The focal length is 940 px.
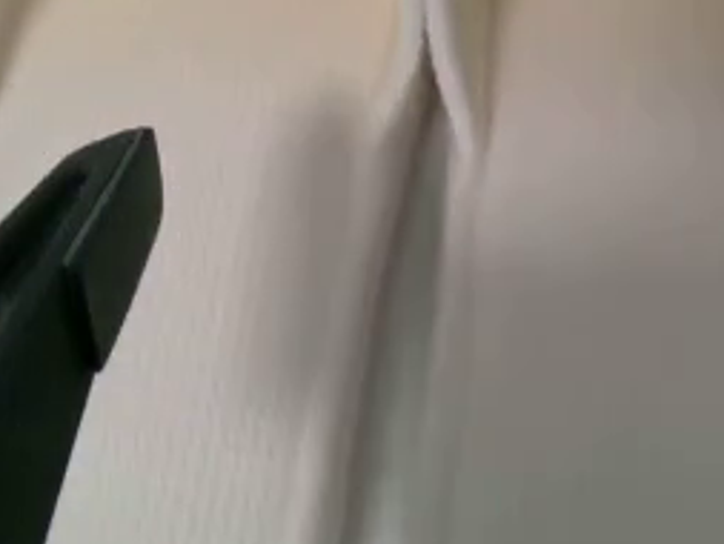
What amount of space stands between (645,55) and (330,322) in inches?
3.40

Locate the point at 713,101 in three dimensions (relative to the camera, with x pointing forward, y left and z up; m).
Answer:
(0.188, -0.074, 0.036)

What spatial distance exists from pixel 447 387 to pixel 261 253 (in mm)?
47

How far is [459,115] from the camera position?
0.627 feet

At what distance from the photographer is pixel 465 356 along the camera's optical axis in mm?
181

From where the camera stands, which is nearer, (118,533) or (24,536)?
(24,536)

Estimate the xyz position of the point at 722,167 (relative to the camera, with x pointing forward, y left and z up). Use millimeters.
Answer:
(186, -75, 22)

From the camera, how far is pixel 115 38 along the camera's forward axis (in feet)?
0.709

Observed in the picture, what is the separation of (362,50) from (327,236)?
0.045 metres

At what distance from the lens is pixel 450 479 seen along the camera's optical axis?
0.173 m

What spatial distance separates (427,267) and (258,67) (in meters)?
0.061

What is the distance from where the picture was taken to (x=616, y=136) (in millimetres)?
192

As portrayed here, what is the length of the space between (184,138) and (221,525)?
81 millimetres

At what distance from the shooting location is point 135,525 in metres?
0.176

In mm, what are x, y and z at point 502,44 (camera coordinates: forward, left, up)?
(198, -31, 49)

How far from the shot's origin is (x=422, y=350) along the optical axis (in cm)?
18.4

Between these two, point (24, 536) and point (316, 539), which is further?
point (316, 539)

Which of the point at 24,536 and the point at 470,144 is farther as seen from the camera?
the point at 470,144

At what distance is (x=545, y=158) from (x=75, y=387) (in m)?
0.118

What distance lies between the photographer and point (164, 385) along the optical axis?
0.185m

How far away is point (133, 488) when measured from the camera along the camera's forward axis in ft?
0.585
